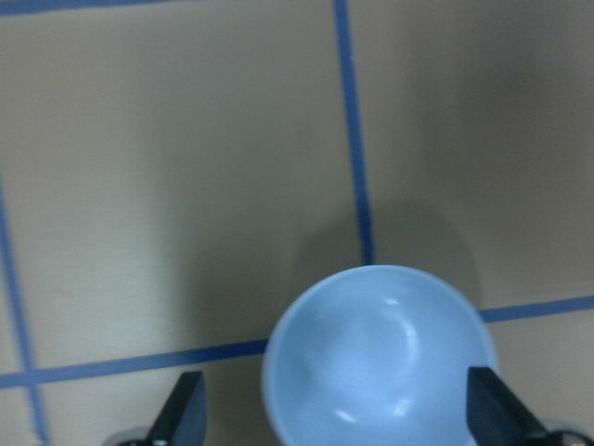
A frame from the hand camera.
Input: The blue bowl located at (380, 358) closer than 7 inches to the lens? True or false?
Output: False
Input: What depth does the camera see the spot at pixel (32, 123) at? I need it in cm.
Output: Somewhere near 30.8 centimetres.
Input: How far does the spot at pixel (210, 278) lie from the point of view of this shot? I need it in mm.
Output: It's about 333 millimetres away.
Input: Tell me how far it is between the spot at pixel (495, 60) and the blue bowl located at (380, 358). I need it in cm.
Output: Just about 23.3 centimetres.
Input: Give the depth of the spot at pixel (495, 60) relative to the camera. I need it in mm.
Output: Close to 315 millimetres.
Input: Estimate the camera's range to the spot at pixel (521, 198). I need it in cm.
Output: That's 33.2 centimetres.
